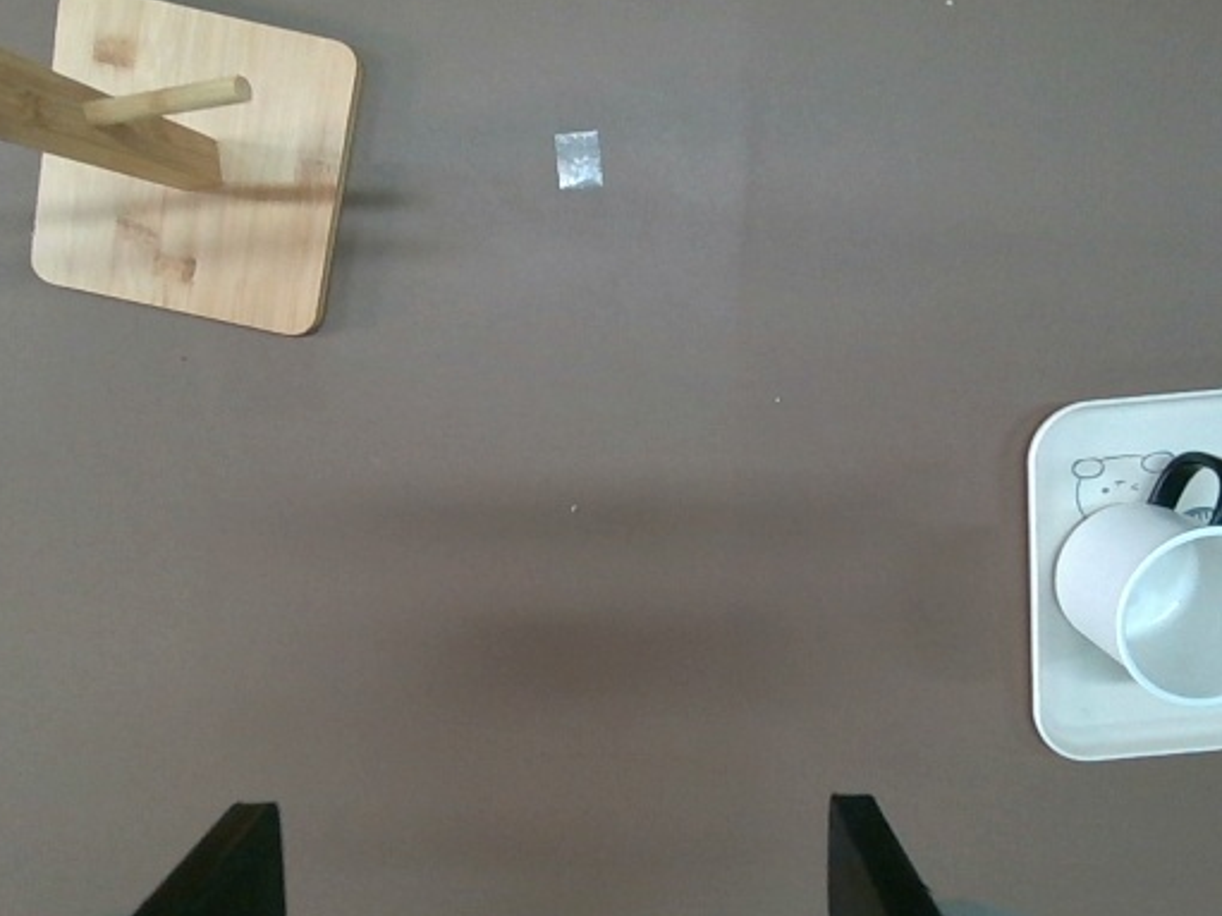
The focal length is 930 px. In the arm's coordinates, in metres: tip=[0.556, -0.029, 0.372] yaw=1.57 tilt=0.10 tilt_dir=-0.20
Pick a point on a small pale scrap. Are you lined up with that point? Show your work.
Small pale scrap: pixel (582, 159)
Spot straight below the gripper: (613, 458)
Gap right in the picture ≈ -0.014 m
Gap up in the picture ≈ 0.167 m
Picture right, in the arm's axes = (cos(yaw), sin(yaw)) = (cos(1.57), sin(1.57)) = (0.001, 1.000)
Picture up, in the arm's axes = (-sin(yaw), cos(yaw)) = (-1.000, 0.001)
Move = gap right * picture right + gap up * picture up = -0.014 * (0.001, 1.000) + 0.167 * (-1.000, 0.001) = (-0.167, -0.014) m
Goal = tip + move = (0.556, -0.029) + (-0.167, -0.014) = (0.389, -0.043) m
Length of the move = sqrt((-0.167)^2 + (-0.014)^2) = 0.168 m
Lined up (within 0.02 m)? 0.168 >= 0.02, so no
